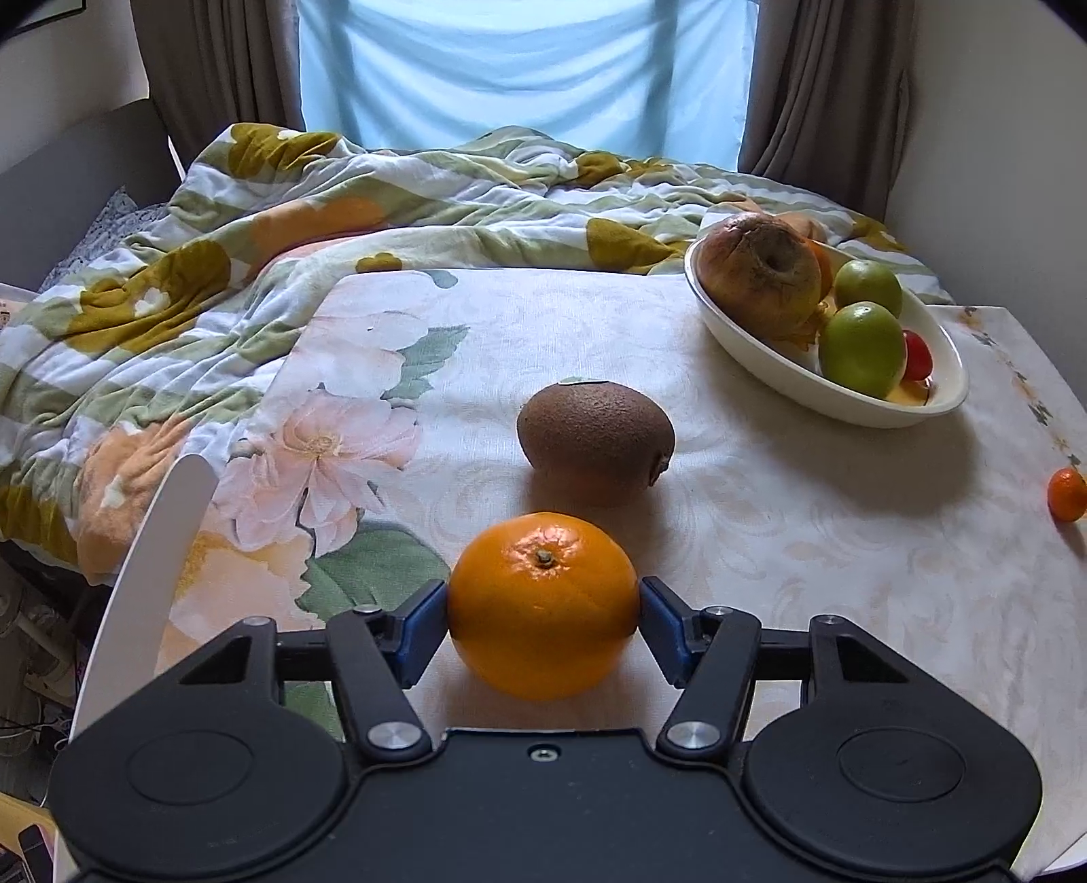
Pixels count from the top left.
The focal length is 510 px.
### Pulled directly away from the camera, would the green apple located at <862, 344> lead the way ahead of the big orange located at <541, 589>?
Yes

### To set a cup at the far right of the pair in the image, next to which object should it go, the kiwi or the green apple?
The green apple

### In pixel coordinates where y counts downward from the top row, which of the big orange located at <541, 589> or the kiwi has the smaller y value?
The kiwi

### Listing the big orange located at <541, 589> and the green apple by position from left to right, someone accidentally reversed the order. Which ended up first, the big orange located at <541, 589> or the green apple?
The green apple

### For the big orange located at <541, 589> and the green apple to be equally far from the camera by moving only the big orange located at <541, 589>, should the big orange located at <541, 589> go toward the camera or away from the camera?
Away from the camera

### To fix the centring error on the cream oval bowl located at <787, 369>, should the camera be rotated right or left?
Right

